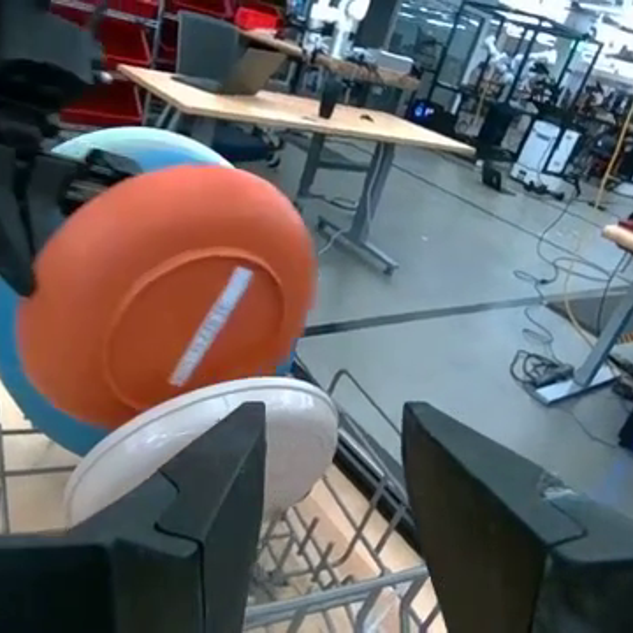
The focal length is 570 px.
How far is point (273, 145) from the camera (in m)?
3.599
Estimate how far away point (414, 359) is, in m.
2.507
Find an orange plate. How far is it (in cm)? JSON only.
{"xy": [164, 313], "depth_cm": 31.2}
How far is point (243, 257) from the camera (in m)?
0.312
